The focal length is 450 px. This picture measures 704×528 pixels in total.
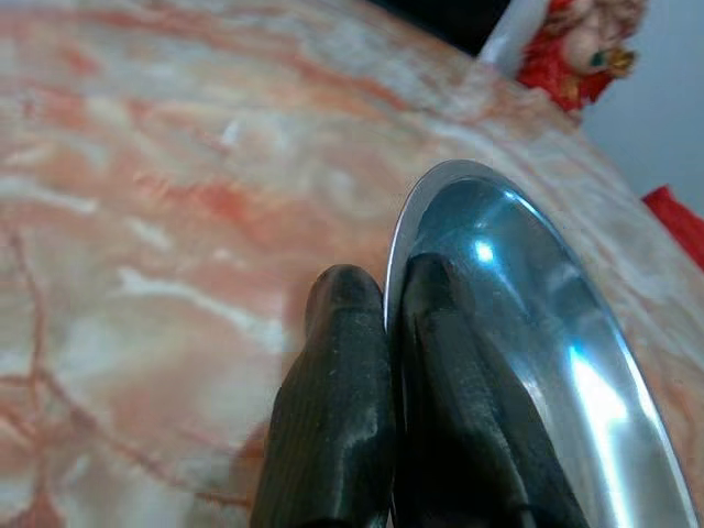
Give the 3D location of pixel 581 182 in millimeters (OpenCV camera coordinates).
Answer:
(270, -98, 531)

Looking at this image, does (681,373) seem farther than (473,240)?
Yes

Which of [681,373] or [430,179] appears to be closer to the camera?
[430,179]

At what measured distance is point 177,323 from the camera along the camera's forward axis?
0.167 metres

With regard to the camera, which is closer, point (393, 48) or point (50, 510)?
point (50, 510)

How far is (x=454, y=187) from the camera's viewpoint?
148mm

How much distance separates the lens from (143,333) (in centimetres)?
15.8

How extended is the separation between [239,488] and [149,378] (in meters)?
0.046

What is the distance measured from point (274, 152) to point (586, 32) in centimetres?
126.8

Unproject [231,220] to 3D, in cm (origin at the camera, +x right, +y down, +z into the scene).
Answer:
(-6.0, -2.1, 21.8)

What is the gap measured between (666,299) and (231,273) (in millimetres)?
393

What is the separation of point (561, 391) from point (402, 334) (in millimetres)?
153

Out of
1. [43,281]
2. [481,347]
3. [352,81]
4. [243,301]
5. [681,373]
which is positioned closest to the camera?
[481,347]

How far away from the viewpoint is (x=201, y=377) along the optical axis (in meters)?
0.157

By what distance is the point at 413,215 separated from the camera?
0.114 m

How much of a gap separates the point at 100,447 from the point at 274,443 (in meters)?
0.097

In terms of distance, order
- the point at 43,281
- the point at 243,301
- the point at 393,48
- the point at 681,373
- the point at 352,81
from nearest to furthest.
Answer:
the point at 43,281
the point at 243,301
the point at 681,373
the point at 352,81
the point at 393,48

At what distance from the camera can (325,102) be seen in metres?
0.360

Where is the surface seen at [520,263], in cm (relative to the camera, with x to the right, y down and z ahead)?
(7.3, 0.0, 19.6)

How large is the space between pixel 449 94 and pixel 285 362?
463mm

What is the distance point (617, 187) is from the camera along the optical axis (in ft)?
1.946

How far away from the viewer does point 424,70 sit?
1.851 feet

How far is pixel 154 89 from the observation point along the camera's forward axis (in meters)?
0.267
